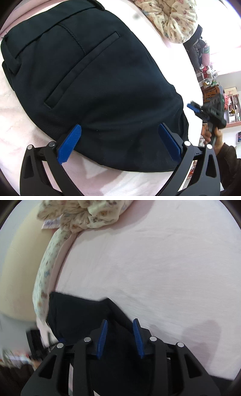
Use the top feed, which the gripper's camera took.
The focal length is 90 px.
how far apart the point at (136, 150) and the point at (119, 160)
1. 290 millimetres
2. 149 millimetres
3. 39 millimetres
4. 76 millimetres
3

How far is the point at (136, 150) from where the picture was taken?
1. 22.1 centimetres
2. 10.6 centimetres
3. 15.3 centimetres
3

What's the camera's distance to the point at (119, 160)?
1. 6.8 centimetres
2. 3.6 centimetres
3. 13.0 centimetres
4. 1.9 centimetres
3

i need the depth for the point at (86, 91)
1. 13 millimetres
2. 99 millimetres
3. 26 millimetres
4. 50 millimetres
2

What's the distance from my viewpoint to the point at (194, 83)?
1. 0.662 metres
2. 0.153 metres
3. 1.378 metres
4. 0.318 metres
1

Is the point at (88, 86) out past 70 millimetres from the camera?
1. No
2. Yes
2

